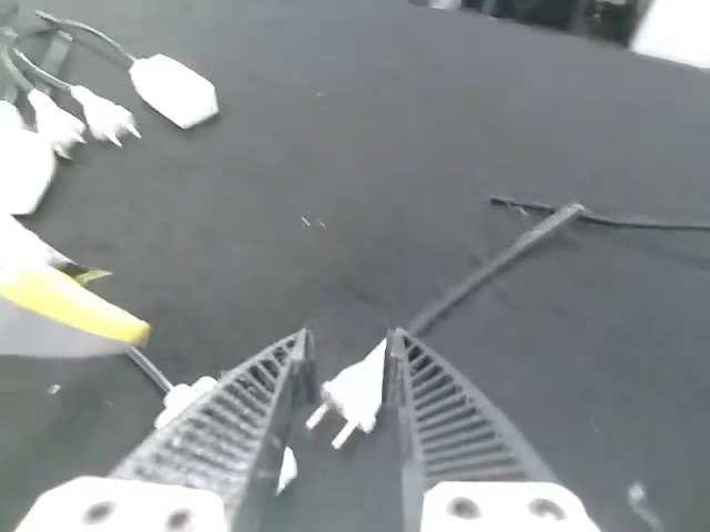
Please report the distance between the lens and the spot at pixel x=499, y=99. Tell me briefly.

About 314 millimeters from the camera.

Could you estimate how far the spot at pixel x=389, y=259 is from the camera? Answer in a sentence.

It's 246 millimeters away.

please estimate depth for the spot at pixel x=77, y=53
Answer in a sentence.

The camera is 336 millimeters from the spot at pixel x=77, y=53.

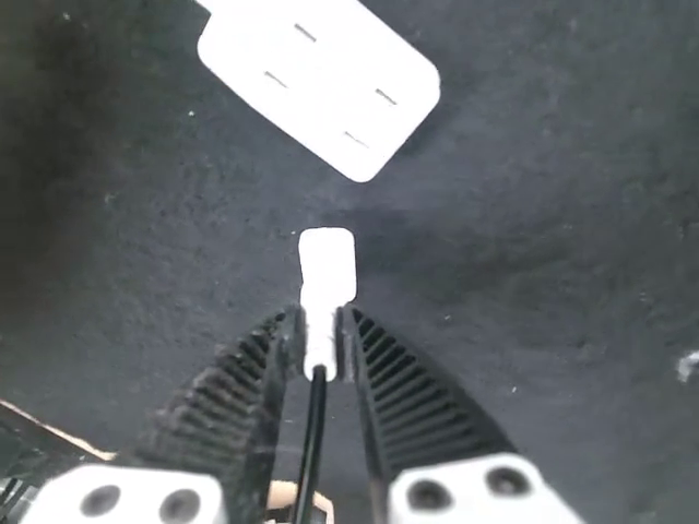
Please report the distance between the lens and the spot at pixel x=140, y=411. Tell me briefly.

About 203 millimeters from the camera.

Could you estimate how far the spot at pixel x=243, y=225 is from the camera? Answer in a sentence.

It's 153 millimeters away.

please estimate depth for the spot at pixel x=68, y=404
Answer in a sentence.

The camera is 203 millimeters from the spot at pixel x=68, y=404.

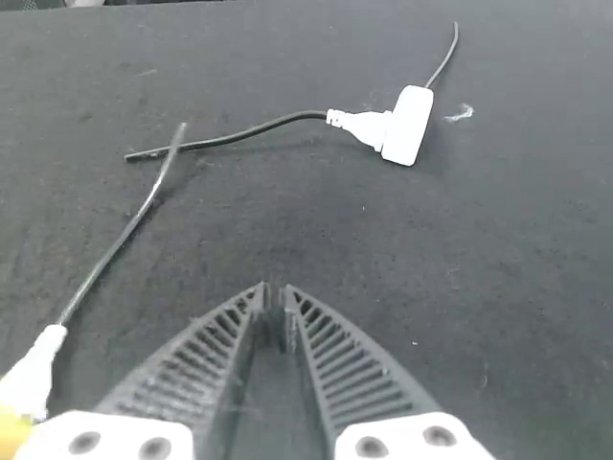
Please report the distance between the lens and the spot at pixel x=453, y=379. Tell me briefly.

About 186 millimeters from the camera.

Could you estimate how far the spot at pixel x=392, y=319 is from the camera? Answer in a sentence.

It's 201 millimeters away.

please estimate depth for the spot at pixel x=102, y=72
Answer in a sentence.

The camera is 304 millimeters from the spot at pixel x=102, y=72.

